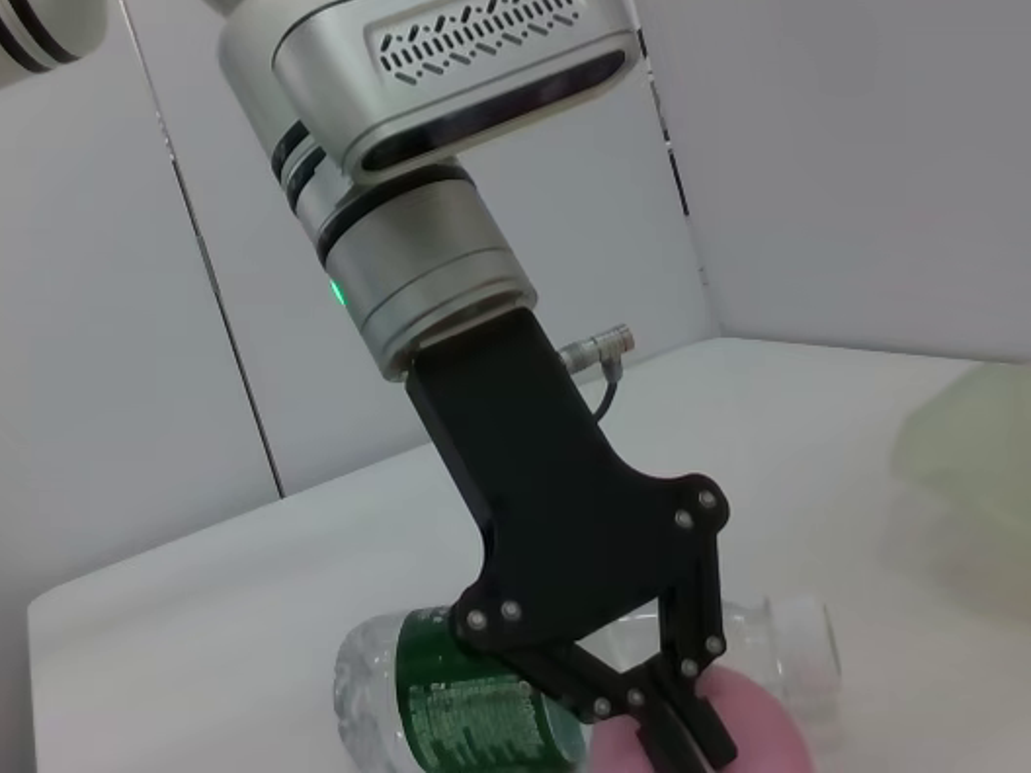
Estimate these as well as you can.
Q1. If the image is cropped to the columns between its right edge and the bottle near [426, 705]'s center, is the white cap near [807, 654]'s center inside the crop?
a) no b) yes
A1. b)

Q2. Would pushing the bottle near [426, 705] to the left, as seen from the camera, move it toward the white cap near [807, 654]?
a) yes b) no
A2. b)

